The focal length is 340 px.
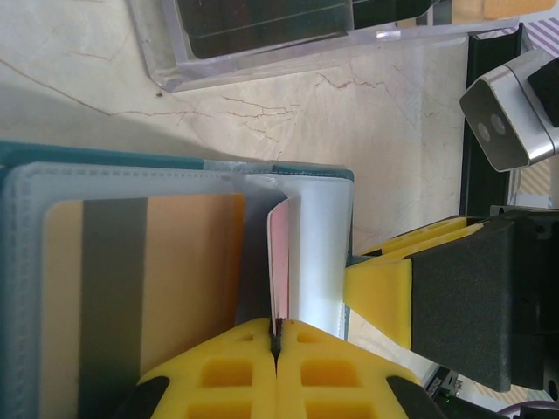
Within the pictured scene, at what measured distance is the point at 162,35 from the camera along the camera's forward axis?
0.09 meters

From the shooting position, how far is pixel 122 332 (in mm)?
66

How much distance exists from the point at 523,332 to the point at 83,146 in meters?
0.15

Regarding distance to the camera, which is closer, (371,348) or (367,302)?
(367,302)

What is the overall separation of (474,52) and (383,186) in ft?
0.78

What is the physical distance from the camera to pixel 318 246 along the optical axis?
13.5 cm

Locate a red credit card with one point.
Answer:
(277, 263)

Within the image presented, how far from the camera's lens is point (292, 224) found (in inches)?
4.77

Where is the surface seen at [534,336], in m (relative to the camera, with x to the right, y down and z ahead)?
(0.090, 0.044, 0.118)

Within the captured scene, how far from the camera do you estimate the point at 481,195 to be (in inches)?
14.23

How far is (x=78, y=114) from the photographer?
73mm

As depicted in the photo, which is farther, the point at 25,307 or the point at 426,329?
the point at 426,329

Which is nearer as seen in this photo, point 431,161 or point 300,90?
point 300,90

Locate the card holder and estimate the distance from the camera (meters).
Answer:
(318,254), 0.136 meters

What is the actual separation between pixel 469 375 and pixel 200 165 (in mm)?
118

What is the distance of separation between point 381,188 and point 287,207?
105mm

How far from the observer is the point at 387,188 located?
8.25 inches

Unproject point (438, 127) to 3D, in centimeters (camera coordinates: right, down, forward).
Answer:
(13.7, -7.0, 28.4)

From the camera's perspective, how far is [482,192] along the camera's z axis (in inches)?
14.18
